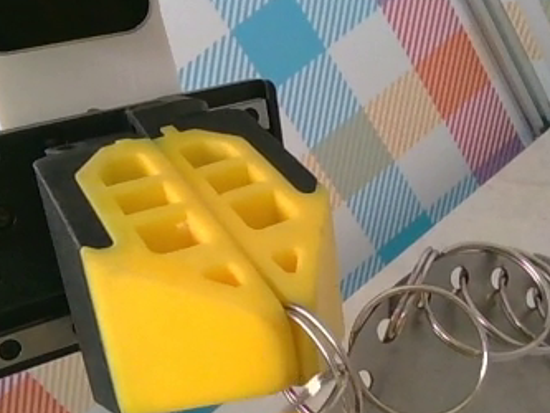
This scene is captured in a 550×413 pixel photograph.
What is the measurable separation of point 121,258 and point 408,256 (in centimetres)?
72.3

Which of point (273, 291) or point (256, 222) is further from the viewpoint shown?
point (256, 222)

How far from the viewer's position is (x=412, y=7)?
831 mm

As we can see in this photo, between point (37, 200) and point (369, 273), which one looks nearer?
point (37, 200)

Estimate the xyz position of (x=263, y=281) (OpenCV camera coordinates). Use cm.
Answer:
(-0.2, 1.3, 10.9)

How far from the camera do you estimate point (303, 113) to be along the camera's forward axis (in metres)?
0.808

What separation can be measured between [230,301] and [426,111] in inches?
31.71

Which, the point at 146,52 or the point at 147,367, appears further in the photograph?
the point at 146,52

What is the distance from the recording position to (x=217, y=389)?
0.356 feet

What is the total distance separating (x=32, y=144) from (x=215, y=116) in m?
0.045

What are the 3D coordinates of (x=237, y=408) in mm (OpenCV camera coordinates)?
(-44, 234, 744)

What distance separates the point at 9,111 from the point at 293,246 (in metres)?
0.086

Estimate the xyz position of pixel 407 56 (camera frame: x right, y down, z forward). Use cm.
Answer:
(16.8, -19.1, 84.2)

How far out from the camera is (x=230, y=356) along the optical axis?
10.6 cm

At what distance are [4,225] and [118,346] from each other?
0.062 metres

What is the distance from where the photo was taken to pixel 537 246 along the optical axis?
0.685 metres

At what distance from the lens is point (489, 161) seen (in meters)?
0.920

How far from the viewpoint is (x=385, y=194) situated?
87.2cm

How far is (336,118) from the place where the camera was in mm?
825

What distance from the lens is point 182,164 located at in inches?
5.50

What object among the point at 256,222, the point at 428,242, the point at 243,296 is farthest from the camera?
the point at 428,242

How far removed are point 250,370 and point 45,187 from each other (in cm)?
5.9

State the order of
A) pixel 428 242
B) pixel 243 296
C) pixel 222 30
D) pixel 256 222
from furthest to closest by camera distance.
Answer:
pixel 428 242
pixel 222 30
pixel 256 222
pixel 243 296
